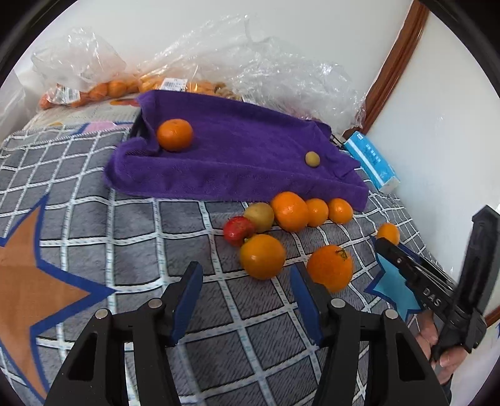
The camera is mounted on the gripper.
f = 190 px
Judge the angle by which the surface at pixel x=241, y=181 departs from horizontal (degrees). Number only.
72
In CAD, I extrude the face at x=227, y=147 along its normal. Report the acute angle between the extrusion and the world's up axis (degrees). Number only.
2
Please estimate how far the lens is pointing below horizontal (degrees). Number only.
40
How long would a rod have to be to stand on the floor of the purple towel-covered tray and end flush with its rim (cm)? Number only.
3
